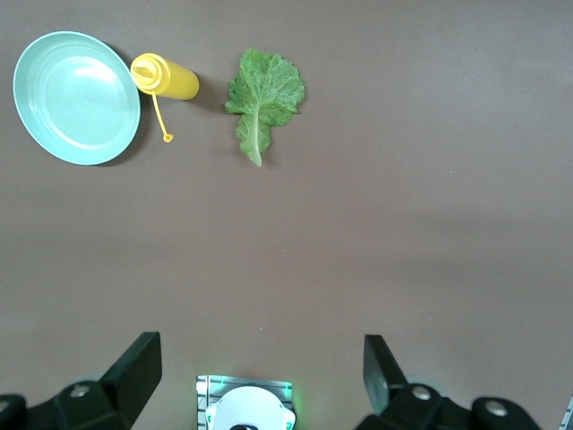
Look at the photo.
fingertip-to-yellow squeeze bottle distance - 365 millimetres
